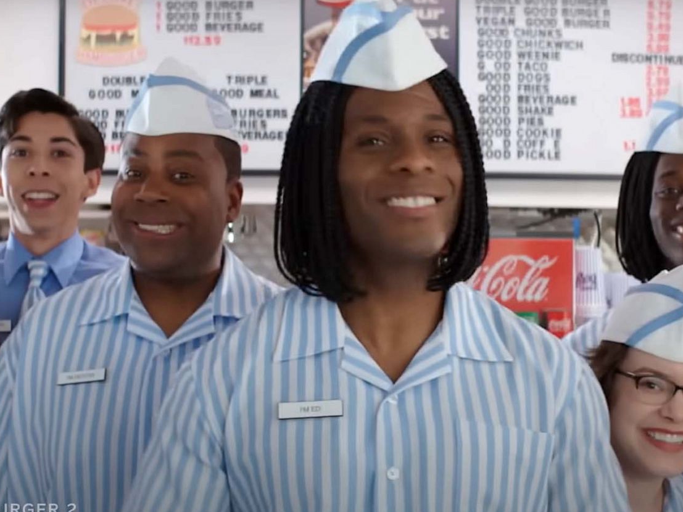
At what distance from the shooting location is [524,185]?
287 cm

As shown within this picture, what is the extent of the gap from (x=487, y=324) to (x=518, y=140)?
187 centimetres

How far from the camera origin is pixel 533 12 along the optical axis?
283cm

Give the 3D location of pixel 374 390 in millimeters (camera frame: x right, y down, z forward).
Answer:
(37, 149, 989)

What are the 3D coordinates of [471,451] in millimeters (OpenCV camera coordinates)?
(140, 211, 962)

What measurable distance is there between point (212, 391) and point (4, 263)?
1.12 meters

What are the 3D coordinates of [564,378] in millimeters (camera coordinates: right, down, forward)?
(249, 137, 991)

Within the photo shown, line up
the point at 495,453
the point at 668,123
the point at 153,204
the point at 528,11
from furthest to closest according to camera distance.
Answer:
1. the point at 528,11
2. the point at 668,123
3. the point at 153,204
4. the point at 495,453

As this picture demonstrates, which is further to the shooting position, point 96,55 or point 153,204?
point 96,55

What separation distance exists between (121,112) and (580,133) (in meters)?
1.46

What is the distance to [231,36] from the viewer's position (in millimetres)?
2852

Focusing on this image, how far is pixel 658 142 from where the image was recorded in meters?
1.52

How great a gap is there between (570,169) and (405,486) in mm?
2053

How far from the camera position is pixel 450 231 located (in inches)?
39.8

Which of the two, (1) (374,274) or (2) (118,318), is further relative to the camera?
(2) (118,318)

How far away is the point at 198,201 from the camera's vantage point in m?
1.30

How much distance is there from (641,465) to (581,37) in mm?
1945

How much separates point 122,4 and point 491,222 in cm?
135

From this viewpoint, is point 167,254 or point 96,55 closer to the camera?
point 167,254

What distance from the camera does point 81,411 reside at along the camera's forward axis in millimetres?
1282

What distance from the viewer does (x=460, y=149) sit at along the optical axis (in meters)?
1.01

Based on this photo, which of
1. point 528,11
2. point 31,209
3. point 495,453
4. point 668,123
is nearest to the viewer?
point 495,453

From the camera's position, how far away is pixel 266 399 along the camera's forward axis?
3.23 ft
